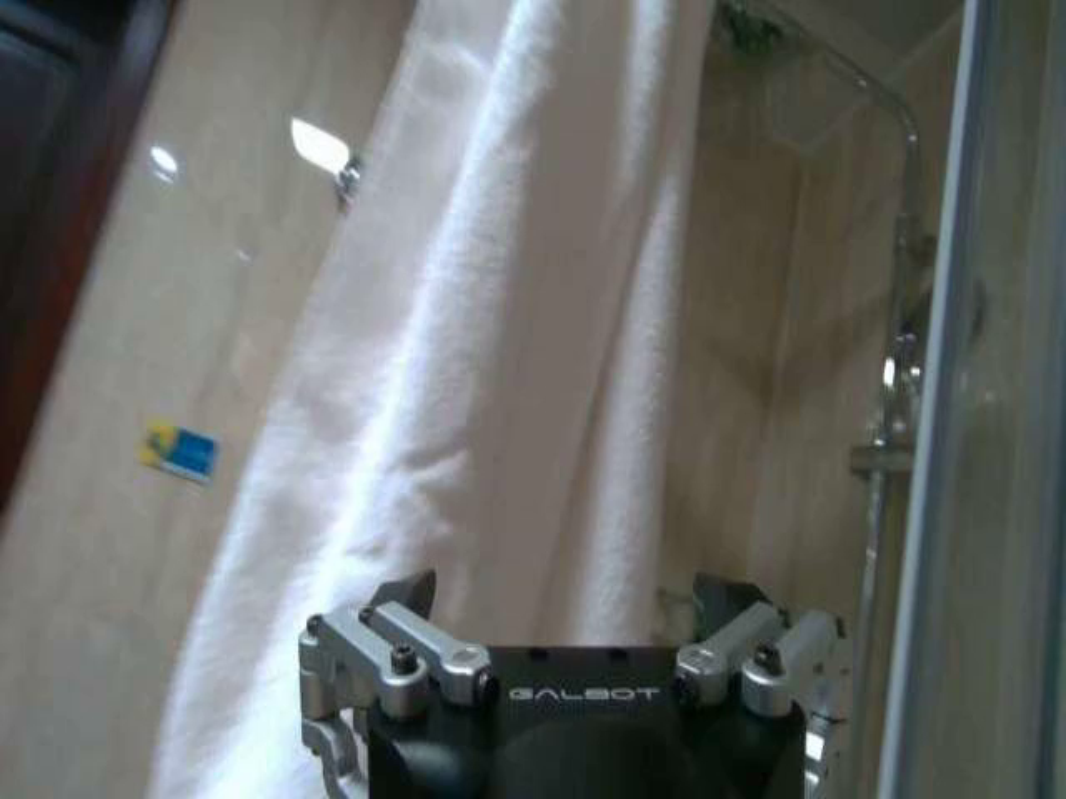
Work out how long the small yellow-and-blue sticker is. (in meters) 0.113 meters
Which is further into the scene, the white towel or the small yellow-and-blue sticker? the small yellow-and-blue sticker
